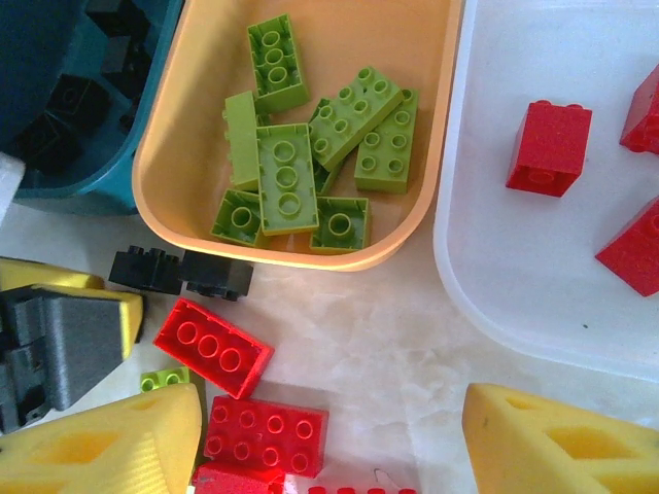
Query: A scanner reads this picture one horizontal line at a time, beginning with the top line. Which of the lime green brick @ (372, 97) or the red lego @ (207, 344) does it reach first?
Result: the lime green brick
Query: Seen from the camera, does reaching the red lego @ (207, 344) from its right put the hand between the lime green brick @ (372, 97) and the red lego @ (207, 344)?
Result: yes
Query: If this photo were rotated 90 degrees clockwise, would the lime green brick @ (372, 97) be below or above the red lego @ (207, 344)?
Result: below
